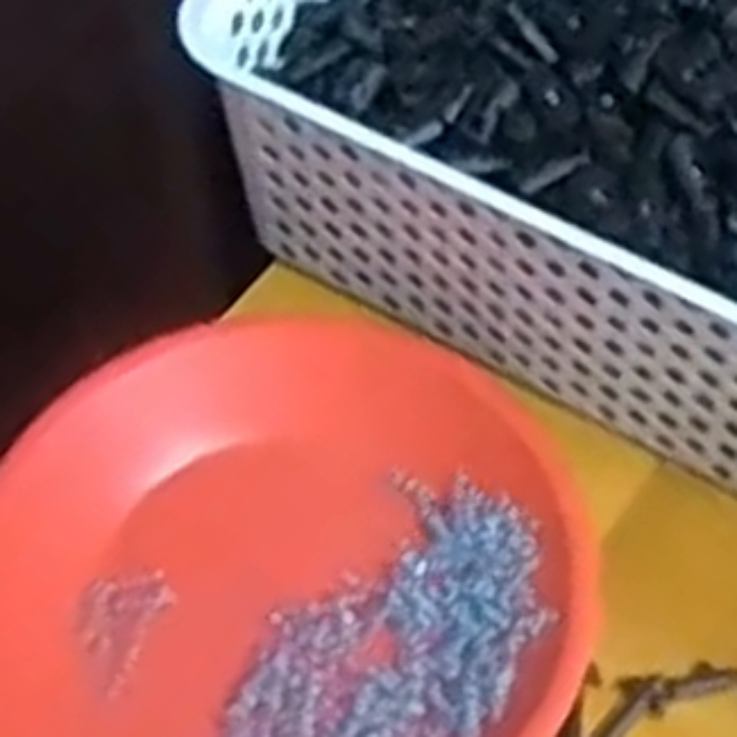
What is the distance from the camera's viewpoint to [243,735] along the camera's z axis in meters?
0.534

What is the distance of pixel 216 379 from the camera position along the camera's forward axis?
1.923 feet

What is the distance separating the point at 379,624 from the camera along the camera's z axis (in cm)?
55.3

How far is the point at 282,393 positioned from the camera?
58.8cm

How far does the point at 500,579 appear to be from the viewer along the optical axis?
556 millimetres

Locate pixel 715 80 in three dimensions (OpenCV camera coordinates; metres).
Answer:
(0.120, -0.100, 0.581)

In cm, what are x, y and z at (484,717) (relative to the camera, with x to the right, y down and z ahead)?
(3.5, 10.6, 52.7)

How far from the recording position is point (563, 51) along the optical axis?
1.972 ft

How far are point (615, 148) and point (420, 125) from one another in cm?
6.8

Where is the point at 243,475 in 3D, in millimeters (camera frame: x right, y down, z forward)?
(-41, 35, 575)

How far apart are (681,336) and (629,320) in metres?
0.018

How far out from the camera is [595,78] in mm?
590

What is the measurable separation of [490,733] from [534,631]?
37mm

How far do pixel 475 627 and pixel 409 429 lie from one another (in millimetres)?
73

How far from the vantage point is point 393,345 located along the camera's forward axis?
59.4 cm

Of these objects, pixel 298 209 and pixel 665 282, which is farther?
pixel 298 209

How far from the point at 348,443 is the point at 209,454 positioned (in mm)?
46

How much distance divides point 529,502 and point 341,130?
0.139m

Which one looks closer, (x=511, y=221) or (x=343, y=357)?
(x=511, y=221)

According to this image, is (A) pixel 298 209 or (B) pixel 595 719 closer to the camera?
(B) pixel 595 719

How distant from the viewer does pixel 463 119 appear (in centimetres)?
58.7
